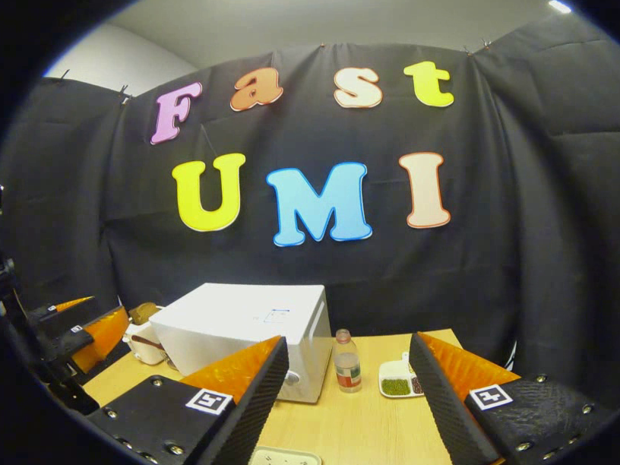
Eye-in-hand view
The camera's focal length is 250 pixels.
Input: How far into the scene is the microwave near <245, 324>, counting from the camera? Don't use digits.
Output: forty-six centimetres
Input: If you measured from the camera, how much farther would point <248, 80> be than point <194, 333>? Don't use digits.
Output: thirty-nine centimetres
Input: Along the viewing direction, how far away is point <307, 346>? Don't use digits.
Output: forty-five centimetres
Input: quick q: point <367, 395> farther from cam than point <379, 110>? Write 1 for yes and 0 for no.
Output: 0
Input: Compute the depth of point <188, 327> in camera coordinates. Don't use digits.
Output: forty-five centimetres
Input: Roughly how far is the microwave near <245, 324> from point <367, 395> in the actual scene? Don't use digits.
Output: thirty-six centimetres
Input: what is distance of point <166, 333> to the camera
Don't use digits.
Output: forty-eight centimetres
